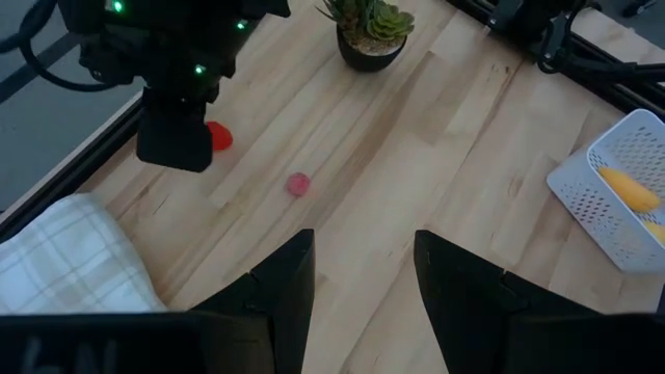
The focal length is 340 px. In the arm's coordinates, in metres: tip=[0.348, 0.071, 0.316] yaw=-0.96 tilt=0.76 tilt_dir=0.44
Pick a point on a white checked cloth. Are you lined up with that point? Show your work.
White checked cloth: pixel (73, 270)
Going straight down, the gripper lands at: (301, 308)
Gap right in the image ~ -0.233 m
Gap up in the image ~ 0.029 m
Image right, in the arm's axes = (cos(yaw), sin(yaw)) = (cos(-0.96), sin(-0.96)) = (0.574, -0.819)
Image up, in the arm's axes = (-sin(yaw), cos(yaw)) = (0.819, 0.574)
Move = gap right * image right + gap up * image up = -0.233 * (0.574, -0.819) + 0.029 * (0.819, 0.574) = (-0.110, 0.207) m
Target = tip + move = (0.348, 0.071) + (-0.110, 0.207) = (0.238, 0.278) m
Length of the move = sqrt((-0.110)**2 + 0.207**2) = 0.234 m
Lined up (within 0.02 m)? 0.234 >= 0.02, so no
